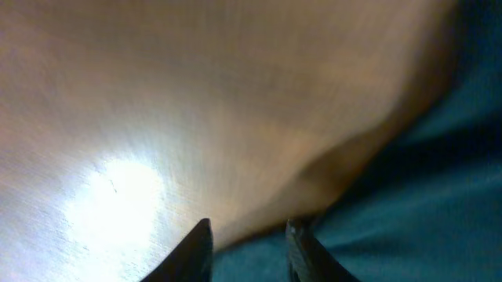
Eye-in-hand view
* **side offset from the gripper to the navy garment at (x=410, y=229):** 73 millimeters to the right
